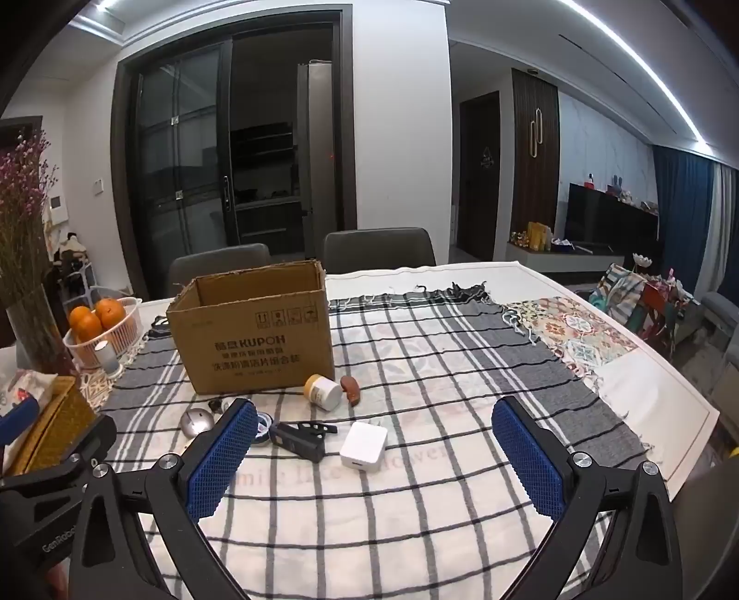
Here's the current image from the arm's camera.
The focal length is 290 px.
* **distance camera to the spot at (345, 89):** 1.178 m.
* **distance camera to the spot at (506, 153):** 2.356 m.
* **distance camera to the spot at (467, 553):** 0.191 m.
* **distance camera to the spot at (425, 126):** 1.369 m.
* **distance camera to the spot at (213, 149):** 1.259 m.
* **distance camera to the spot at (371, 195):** 1.514 m.
